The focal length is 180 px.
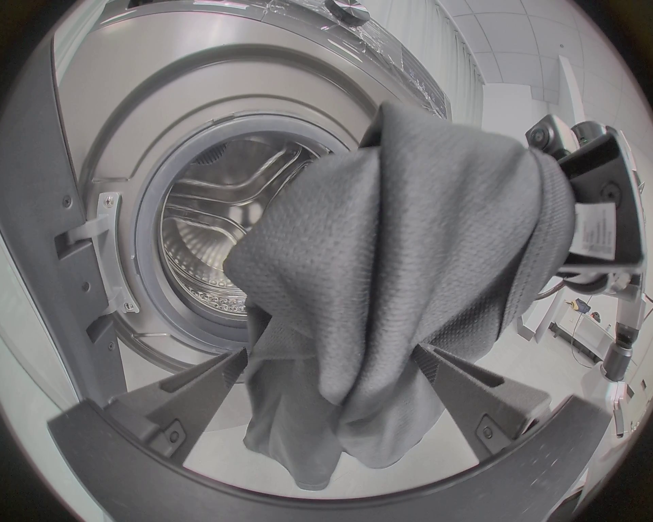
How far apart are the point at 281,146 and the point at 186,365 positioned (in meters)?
0.513

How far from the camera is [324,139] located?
0.566ft

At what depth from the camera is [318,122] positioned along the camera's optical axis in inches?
6.41

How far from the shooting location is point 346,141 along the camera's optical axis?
19.0cm

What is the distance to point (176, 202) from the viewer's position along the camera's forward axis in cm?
32.8

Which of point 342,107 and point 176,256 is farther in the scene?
point 176,256

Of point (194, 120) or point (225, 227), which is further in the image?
point (225, 227)

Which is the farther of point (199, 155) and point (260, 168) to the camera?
point (260, 168)

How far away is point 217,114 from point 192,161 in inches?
1.89

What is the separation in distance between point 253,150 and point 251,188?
9.9 cm

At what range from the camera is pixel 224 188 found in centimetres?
37.2

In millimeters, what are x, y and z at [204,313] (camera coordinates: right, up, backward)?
(-189, -82, -236)

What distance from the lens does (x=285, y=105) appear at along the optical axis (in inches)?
5.56

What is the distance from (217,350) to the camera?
0.684 feet

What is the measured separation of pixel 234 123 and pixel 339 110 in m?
0.122

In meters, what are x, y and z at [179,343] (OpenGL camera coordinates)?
(-0.190, -0.108, -0.175)

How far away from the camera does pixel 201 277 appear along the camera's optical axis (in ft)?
1.343
